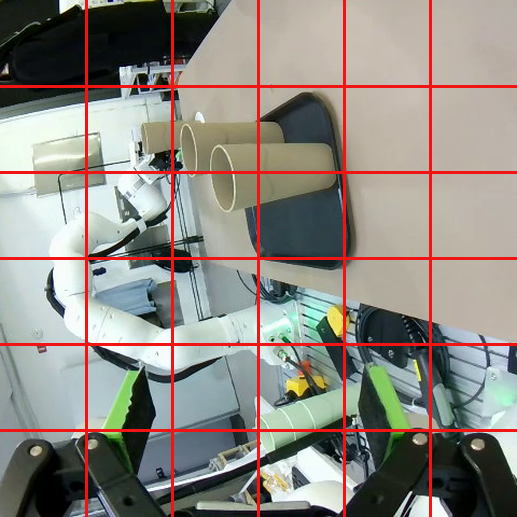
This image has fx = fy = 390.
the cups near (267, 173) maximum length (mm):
167
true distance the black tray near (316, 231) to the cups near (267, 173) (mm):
172
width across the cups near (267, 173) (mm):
73
